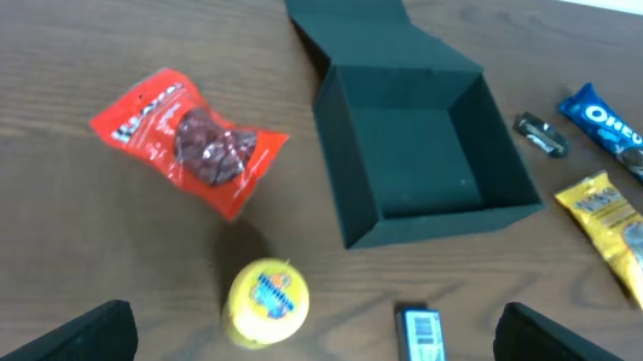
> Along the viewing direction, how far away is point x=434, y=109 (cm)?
About 53.4 cm from the camera.
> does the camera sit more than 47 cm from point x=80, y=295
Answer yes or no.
No.
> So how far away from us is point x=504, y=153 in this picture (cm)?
Close to 45.4 cm.
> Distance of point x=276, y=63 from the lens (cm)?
49.5 cm.
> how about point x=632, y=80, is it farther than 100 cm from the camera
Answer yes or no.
No.
